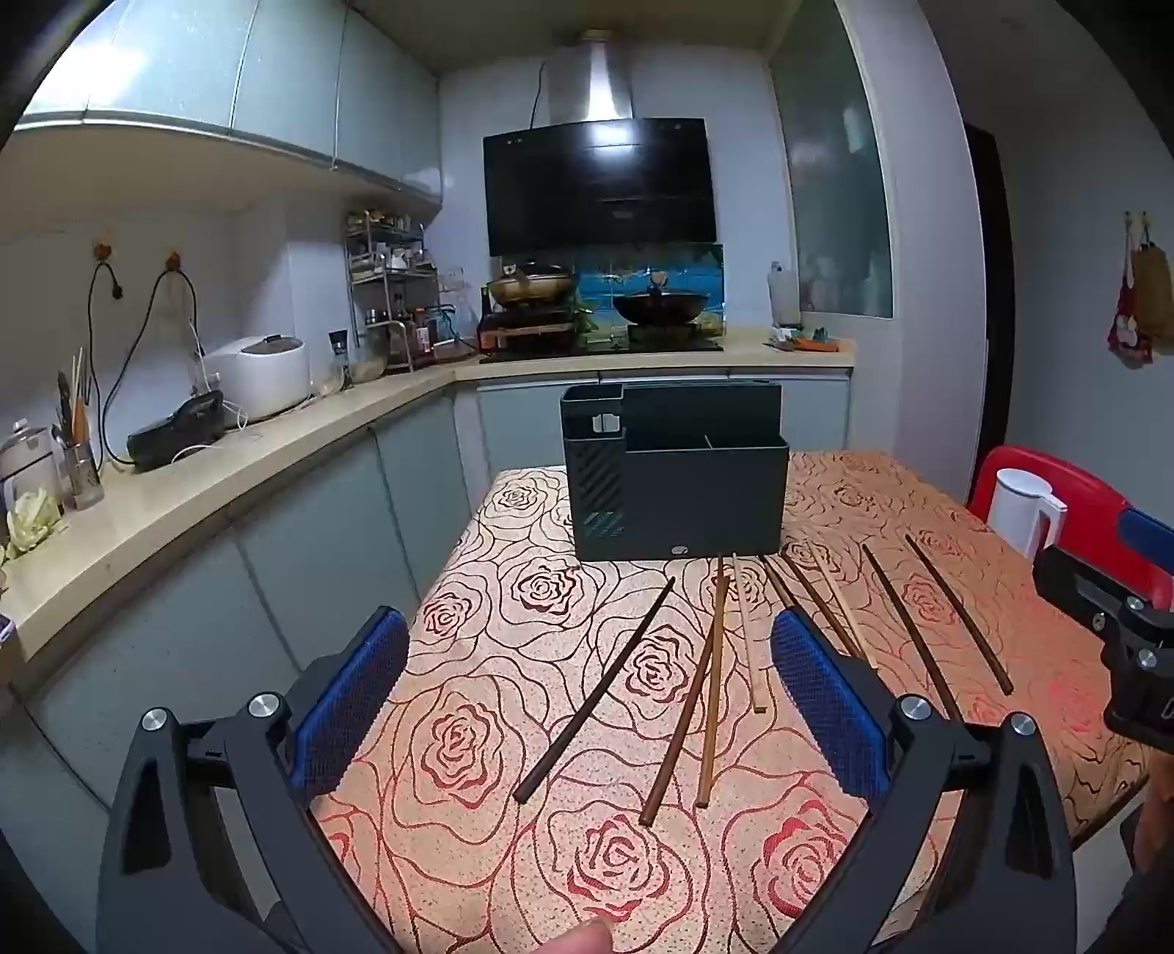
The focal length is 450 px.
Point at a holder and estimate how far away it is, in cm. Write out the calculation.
Location: (678, 485)
Edge pixels: (567, 475), (787, 466)
Size in pixels = √((787 − 567)² + (475 − 466)²) = 220 px
Physical size ≈ 20.6 cm
Depth = focal length × physical size ÷ size in pixels = 450 × 20.6 ÷ 220 = 42.1 cm
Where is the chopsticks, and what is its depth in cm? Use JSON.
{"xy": [691, 697], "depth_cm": 27.3}
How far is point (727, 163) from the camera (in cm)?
139.1
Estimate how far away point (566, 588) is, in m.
0.410
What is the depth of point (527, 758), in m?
0.238
